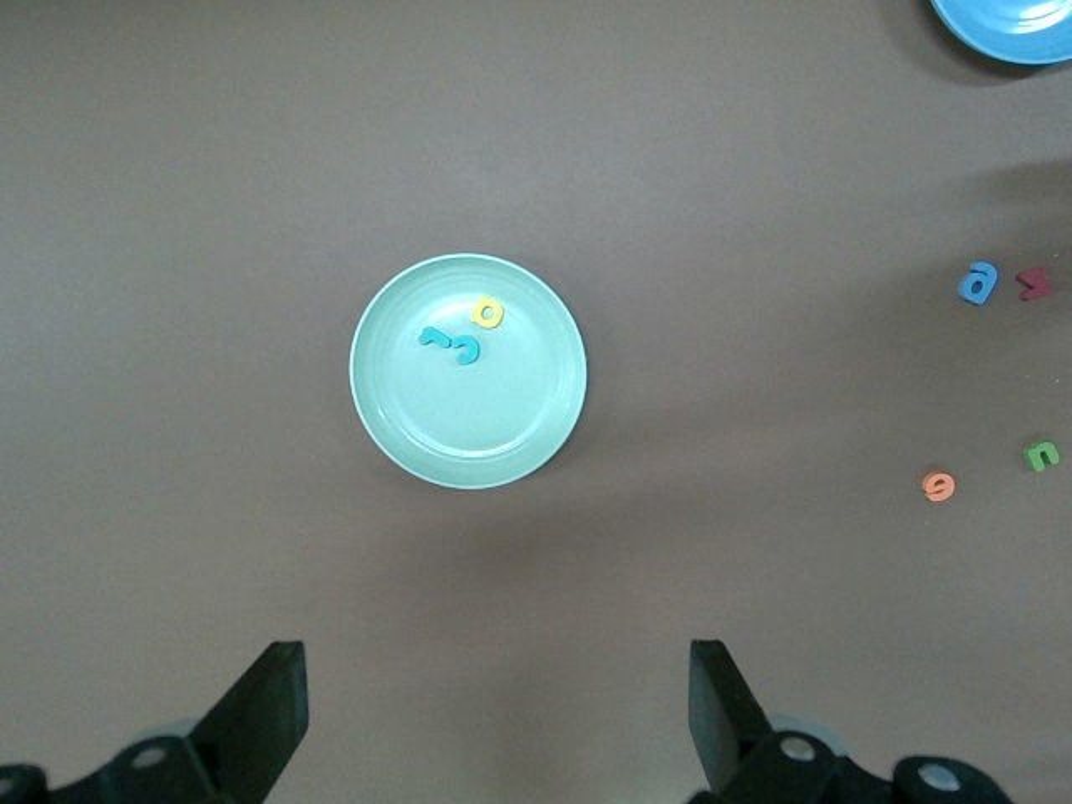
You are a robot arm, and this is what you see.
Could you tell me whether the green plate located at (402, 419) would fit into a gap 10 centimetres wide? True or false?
false

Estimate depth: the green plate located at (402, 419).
about 56.6 centimetres

